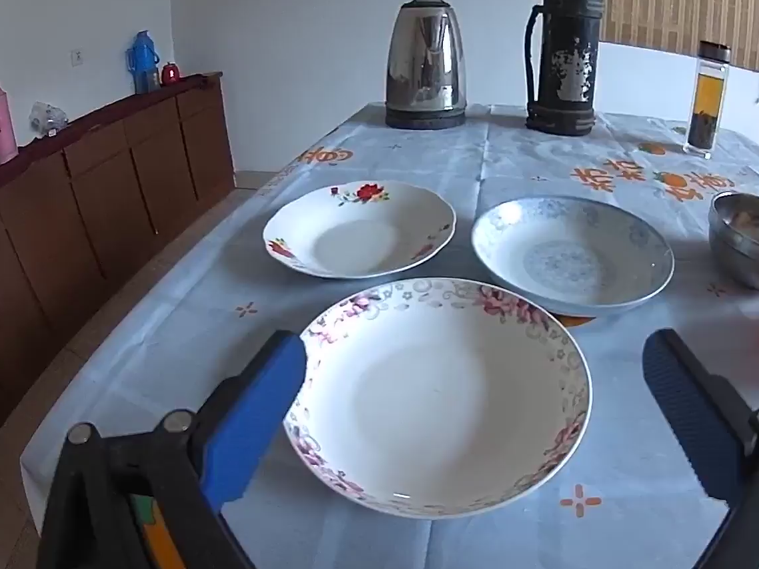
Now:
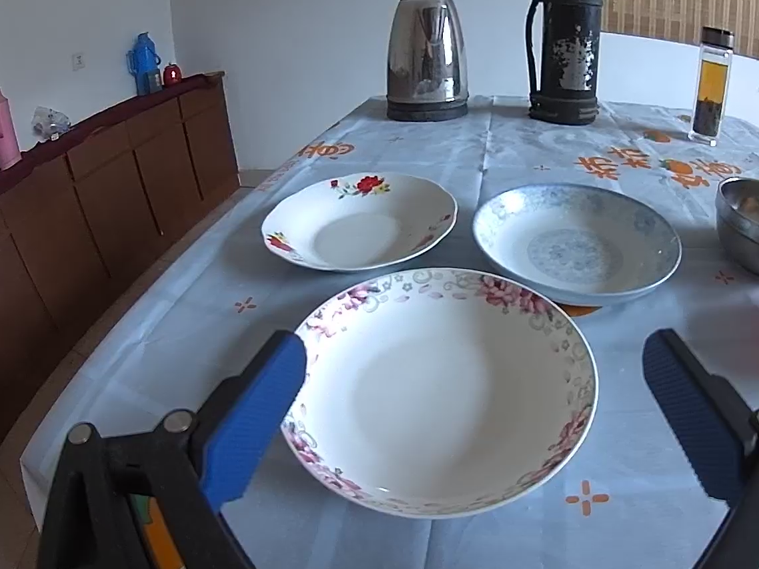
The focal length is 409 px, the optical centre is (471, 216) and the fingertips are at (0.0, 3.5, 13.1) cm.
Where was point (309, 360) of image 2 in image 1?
[310, 364]
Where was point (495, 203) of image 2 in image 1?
[492, 214]
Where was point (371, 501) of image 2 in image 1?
[373, 502]
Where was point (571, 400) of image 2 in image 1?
[566, 407]
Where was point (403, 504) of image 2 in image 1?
[404, 505]
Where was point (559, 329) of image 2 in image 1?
[555, 339]
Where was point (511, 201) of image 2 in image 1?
[509, 212]
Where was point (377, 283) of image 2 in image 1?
[378, 292]
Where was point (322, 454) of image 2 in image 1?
[326, 457]
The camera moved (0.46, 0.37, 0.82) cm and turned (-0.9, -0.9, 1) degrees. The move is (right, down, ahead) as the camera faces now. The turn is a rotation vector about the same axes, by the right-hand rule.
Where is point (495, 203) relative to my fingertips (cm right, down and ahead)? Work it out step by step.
Match in image 1: (492, 214)
Lens distortion: small
Corrected for the turn = (492, 214) rotated by (0.9, 0.9, -1) degrees = (498, 207)
Disparity in y = 207 - 203 = 4 px, too small to triangulate
Depth ≈ 37.5 cm
Right of the camera = (x - centre x) * depth / focal length = (495 - 471) * 37.5 / 409 = 2.2 cm
Down from the camera = (y - centre y) * depth / focal length = (203 - 216) * 37.5 / 409 = -1.2 cm
Offset = (right, down, depth) - fingertips = (2.2, -1.2, 37.5) - (0.0, 3.5, 13.1) = (2.2, -4.7, 24.4) cm
Would closing now pinch that exact spot? no
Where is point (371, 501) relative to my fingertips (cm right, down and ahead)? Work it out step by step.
Match in image 1: (373, 502)
Lens distortion: too large to triangulate
Depth ≈ 13.8 cm
Right of the camera ≈ -4.3 cm
Down from the camera ≈ 12.0 cm
Offset = (right, down, depth) - fingertips = (-4.3, 12.0, 13.8) - (0.0, 3.5, 13.1) = (-4.3, 8.5, 0.7) cm
Would closing now pinch that exact spot? no
